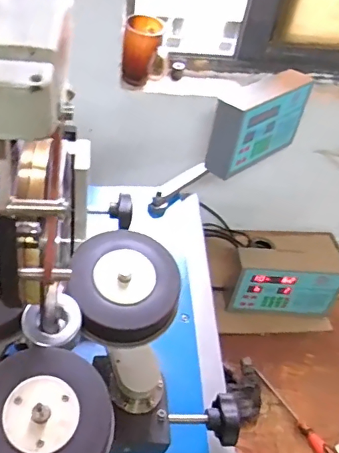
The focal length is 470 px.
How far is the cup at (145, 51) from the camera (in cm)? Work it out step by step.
Opposite edges: (146, 15), (136, 89)
Physical size ≈ 15.1 cm
Apparent size = √((146 − 136)² + (89 − 15)²) = 75 px
Distance from the camera = focal length × physical size / apparent size = 470 × 15.1 / 75 = 94.6 cm
